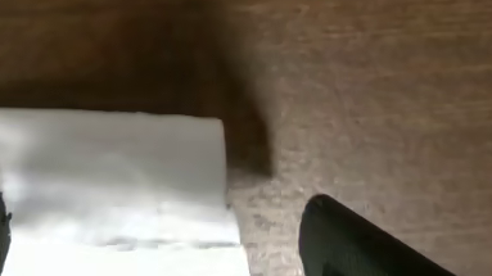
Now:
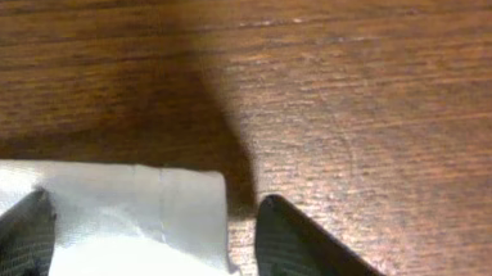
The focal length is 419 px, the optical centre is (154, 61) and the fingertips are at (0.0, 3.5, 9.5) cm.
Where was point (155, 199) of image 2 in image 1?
[155, 148]
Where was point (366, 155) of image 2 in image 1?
[357, 105]
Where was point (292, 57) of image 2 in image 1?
[289, 8]
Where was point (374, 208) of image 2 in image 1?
[363, 155]
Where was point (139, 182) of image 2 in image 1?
[139, 131]
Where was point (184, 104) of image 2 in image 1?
[186, 52]
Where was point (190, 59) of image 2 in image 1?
[192, 9]
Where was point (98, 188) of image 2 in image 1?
[98, 137]
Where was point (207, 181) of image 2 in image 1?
[207, 128]
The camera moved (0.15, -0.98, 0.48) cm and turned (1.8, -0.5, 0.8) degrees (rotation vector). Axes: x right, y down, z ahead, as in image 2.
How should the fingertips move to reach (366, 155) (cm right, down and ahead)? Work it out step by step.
Match in image 1: (357, 105)
Lens distortion: small
Without the rotation = (357, 105) rotated by (-1.8, 0.5, -0.8) degrees = (363, 116)
Shift in y = 116 - 155 = -39 px
Pixels from centre = 116 - 61 = 55 px
Depth = (focal length * move down - pixels from centre * move ahead) / shift = (419 * (-0.98) - 55 * 0.48) / (-39) = (-410.62 - 26.4) / (-39) = -437.02 / (-39) = 11.2 cm
Right of the camera = (x - centre x) * depth / focal length = (366 - 154) * 11.2 / 419 = 5.7 cm
Down from the camera = (y - centre y) * depth / focal length = (155 - 61) * 11.2 / 419 = 2.5 cm
From the fingertips = (right, down, depth) - fingertips = (5.7, 2.5, 11.2) - (0.0, 3.5, 9.5) = (5.7, -1.0, 1.7) cm
Would the fingertips close on that exact spot? no
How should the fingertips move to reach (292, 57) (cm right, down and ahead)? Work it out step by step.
Match in image 1: (289, 8)
Lens distortion: small
Without the rotation = (289, 8) rotated by (-1.8, 0.5, -0.8) degrees = (292, 19)
Shift in y = 19 - 57 = -38 px
Pixels from centre = 19 - 61 = -42 px
Depth = (focal length * move down - pixels from centre * move ahead) / shift = (419 * (-0.98) - (-42) * 0.48) / (-38) = (-410.62 - (-20.16)) / (-38) = -390.46 / (-38) = 10.3 cm
Right of the camera = (x - centre x) * depth / focal length = (292 - 154) * 10.3 / 419 = 3.4 cm
Down from the camera = (y - centre y) * depth / focal length = (57 - 61) * 10.3 / 419 = -0.1 cm
From the fingertips = (right, down, depth) - fingertips = (3.4, -0.1, 10.3) - (0.0, 3.5, 9.5) = (3.4, -3.6, 0.8) cm
Would the fingertips close on that exact spot? no
